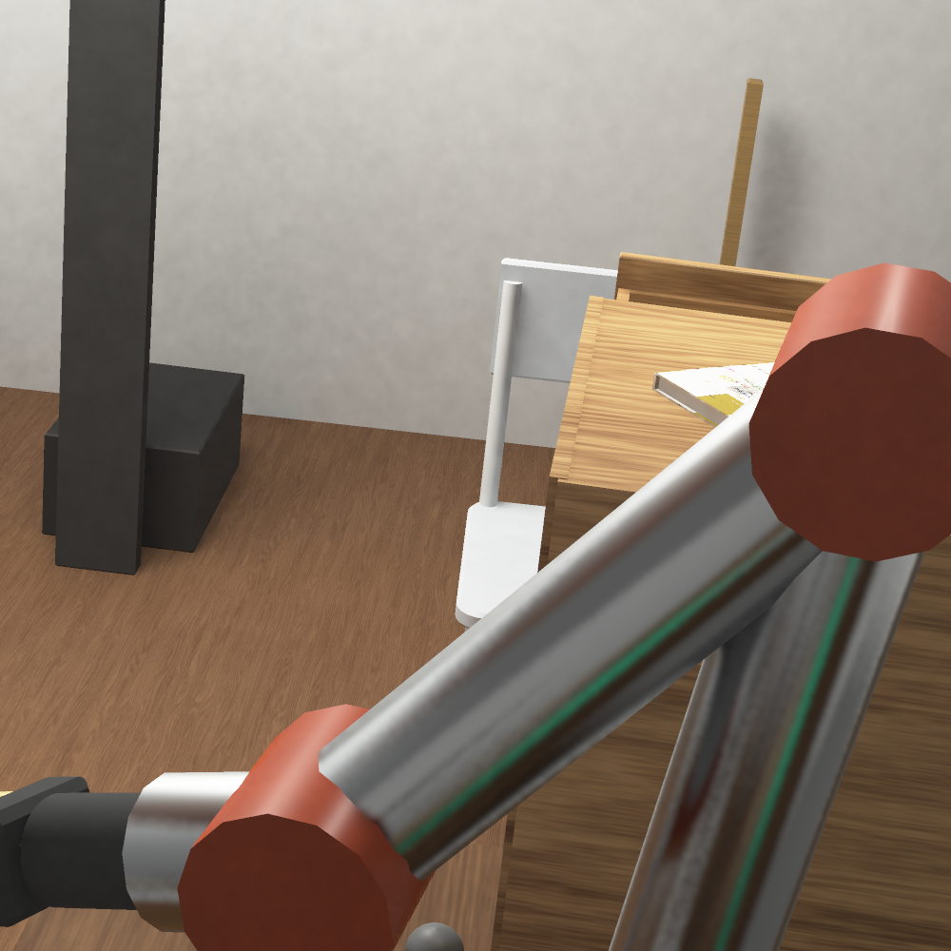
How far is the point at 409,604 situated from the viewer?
384.0cm

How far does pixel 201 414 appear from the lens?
4.066 meters

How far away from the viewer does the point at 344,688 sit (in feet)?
11.489

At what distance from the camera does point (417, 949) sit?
1.419 meters

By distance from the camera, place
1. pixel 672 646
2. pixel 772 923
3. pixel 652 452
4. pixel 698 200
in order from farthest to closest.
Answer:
pixel 698 200 > pixel 652 452 > pixel 772 923 > pixel 672 646

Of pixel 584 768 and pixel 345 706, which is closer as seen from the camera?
pixel 345 706

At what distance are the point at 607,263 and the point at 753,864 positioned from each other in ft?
12.641

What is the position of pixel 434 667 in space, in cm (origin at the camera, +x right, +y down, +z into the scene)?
(-1.5, 6.8, 72.1)

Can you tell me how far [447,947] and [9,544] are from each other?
8.688ft

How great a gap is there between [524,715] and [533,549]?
229.3cm

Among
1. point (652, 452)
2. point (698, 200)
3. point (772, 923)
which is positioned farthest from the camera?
point (698, 200)

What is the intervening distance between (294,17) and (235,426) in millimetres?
898

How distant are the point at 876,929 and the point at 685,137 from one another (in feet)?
11.709

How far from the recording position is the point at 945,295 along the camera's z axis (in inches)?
27.53

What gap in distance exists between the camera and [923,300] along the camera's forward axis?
0.681m

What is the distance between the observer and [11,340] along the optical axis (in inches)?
183.60

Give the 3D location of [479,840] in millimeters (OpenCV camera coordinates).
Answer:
(7, 559, 3090)

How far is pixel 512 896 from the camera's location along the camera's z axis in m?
1.012

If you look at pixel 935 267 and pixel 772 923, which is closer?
pixel 772 923

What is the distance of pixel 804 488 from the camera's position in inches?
26.21

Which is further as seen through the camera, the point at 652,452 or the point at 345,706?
the point at 652,452

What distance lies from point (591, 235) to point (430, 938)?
3.222 m

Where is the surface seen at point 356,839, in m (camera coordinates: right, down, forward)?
(-0.041, 0.126, 0.698)
